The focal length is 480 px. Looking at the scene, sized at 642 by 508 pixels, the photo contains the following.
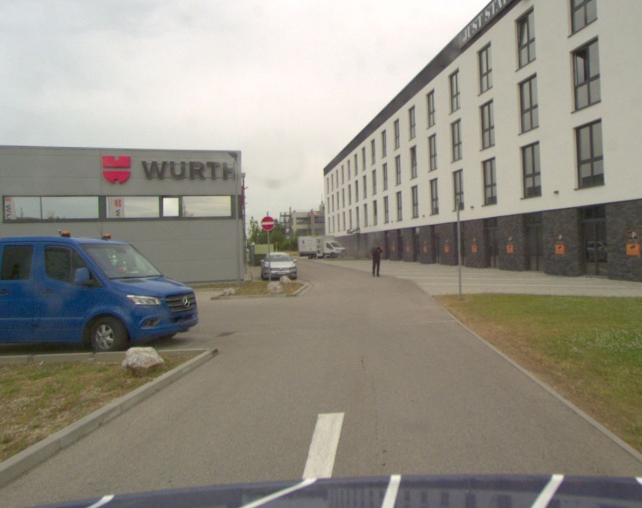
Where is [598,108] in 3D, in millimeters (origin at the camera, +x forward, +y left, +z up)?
(16578, -10592, 5498)

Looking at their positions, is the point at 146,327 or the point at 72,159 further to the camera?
the point at 72,159

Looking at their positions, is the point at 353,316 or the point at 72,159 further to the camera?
the point at 72,159

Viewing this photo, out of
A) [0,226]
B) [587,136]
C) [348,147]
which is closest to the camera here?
[587,136]

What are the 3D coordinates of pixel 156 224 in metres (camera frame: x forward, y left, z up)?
(24.47, 7.57, 1.43)

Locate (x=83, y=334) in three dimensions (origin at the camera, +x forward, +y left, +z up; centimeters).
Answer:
(954, 415, -142)

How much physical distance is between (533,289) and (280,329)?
29.8 ft

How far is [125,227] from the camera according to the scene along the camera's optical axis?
79.7 ft

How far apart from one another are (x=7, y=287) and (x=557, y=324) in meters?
10.6

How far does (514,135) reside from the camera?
22588 millimetres

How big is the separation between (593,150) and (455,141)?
13.5 m

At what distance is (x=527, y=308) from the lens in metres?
11.8

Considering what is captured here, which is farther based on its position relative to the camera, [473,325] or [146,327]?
[473,325]

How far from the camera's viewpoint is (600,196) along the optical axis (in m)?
16.8

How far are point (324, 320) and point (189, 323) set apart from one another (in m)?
3.49

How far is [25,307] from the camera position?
975 centimetres

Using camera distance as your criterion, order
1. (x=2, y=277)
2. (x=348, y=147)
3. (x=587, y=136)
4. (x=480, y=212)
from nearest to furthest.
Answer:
1. (x=2, y=277)
2. (x=587, y=136)
3. (x=480, y=212)
4. (x=348, y=147)

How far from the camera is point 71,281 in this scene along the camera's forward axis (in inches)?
365

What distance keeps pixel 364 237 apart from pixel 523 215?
112 feet

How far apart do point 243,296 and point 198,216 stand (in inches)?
322

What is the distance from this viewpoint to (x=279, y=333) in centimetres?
1143

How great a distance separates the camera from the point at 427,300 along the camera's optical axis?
14.8 meters

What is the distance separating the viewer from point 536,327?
910 cm
